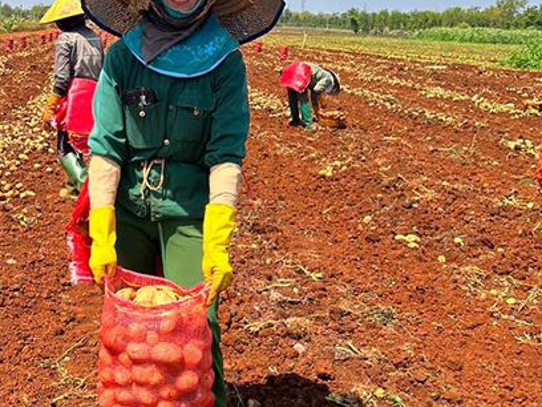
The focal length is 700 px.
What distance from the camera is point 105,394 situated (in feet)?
8.16

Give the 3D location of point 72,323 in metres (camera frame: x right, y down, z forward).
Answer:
(-1.23, 0.75, 4.22)

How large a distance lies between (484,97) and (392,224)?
9.67 m

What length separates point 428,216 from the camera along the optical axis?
659cm

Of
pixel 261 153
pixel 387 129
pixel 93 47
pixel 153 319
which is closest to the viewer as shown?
pixel 153 319

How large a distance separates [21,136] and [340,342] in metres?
6.46

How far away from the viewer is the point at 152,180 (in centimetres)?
264

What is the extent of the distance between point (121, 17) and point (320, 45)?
4074 centimetres

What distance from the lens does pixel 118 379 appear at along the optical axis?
7.89 ft

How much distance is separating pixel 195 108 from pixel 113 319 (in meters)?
0.82

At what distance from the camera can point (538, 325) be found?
463 centimetres

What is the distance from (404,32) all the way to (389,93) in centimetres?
6877

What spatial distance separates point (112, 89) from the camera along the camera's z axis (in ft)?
8.49

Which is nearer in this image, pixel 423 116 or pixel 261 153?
pixel 261 153

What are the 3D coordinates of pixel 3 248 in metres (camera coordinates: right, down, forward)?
(-2.12, 0.35, 5.35)

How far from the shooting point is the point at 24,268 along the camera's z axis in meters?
4.96

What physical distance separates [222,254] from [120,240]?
21.2 inches

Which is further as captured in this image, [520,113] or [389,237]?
[520,113]

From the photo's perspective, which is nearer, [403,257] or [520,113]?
[403,257]

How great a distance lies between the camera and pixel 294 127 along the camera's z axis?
36.4ft

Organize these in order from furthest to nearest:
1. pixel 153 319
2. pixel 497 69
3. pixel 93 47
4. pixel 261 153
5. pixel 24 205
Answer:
1. pixel 497 69
2. pixel 261 153
3. pixel 24 205
4. pixel 93 47
5. pixel 153 319

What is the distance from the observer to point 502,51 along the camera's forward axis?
40733mm

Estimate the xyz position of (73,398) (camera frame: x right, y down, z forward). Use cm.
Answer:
(-99, 98, 339)
